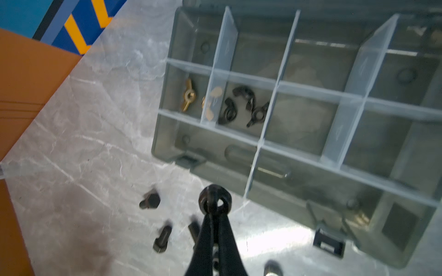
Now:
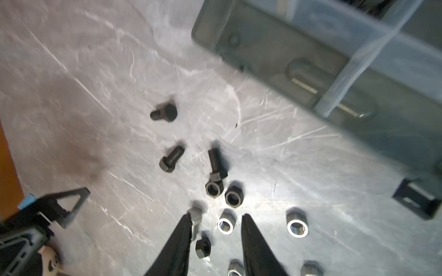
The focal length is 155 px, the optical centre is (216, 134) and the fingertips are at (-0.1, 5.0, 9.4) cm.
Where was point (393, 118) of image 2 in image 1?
[304, 174]
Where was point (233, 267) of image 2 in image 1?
out of view
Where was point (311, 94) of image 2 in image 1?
[246, 166]
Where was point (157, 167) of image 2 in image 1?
[153, 249]
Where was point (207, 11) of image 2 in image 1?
[160, 130]
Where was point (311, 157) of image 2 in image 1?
[264, 214]
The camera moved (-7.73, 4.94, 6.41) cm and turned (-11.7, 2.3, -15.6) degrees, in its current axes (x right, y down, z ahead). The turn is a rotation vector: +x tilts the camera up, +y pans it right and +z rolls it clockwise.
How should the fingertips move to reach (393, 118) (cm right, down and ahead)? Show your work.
Match in image 1: (304, 174)
Lens distortion: small
Without the rotation = (304, 174) rotated by (11.7, -2.3, 15.6) degrees = (284, 161)
Disparity in x = 284 - 393 = -109 px
Pixels from centre = 284 - 216 = 68 px
Depth = (focal length * move right - pixels from centre * move ahead) / disparity = (155 * (-7.73) - 68 * 6.41) / (-109) = (-1198.15 - 435.88) / (-109) = -1634.03 / (-109) = 15.0 cm
Right of the camera ≈ 17.2 cm
Down from the camera ≈ -1.4 cm
From the fingertips = (right, down, depth) - fingertips = (17.2, -1.4, 15.0) - (-0.1, 5.0, 9.4) = (17.3, -6.4, 5.6) cm
If I closed now, would that point be between the fingertips? no
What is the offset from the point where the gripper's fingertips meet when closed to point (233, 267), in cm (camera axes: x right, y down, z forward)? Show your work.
Match in image 1: out of view, so can't triangulate
Estimated depth ≈ 23.6 cm
Right of the camera ≈ 2.7 cm
Down from the camera ≈ 19.0 cm
From the fingertips = (right, down, depth) - fingertips = (2.7, 19.0, 23.6) - (-0.1, 5.0, 9.4) = (2.8, 14.0, 14.2) cm
If I closed now, would that point be between the fingertips? no
